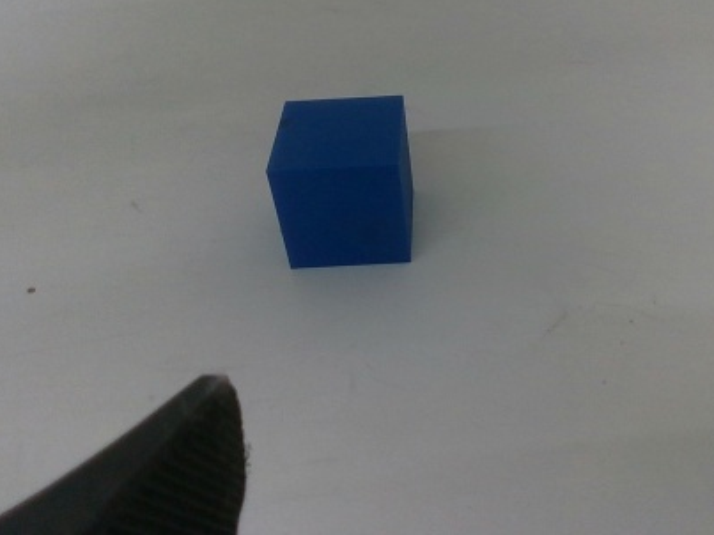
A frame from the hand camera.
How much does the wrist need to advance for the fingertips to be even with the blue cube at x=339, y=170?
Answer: ~188 mm
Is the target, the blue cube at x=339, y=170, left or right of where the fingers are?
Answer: Left
